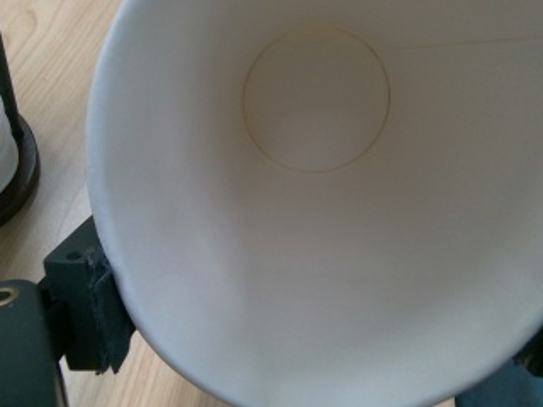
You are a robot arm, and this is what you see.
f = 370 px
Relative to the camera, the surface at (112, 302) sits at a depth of 7cm.
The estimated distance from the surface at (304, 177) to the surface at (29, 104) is 21cm.
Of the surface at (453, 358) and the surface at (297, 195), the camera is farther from the surface at (297, 195).
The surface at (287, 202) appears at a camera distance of 12cm.
